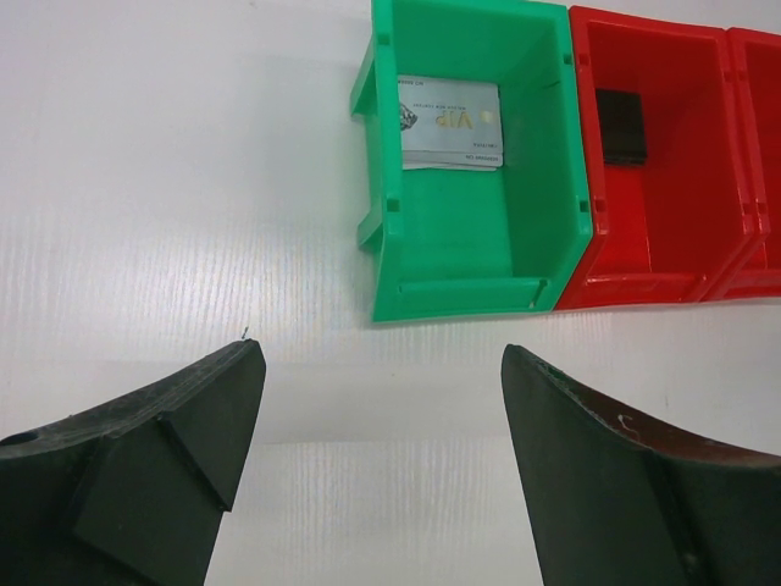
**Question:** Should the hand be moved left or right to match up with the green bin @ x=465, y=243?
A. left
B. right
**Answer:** B. right

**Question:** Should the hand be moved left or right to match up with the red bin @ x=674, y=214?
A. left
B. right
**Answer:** B. right

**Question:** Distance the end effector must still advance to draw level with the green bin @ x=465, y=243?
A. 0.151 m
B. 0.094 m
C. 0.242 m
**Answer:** A. 0.151 m

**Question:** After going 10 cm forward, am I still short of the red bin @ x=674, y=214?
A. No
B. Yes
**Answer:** B. Yes

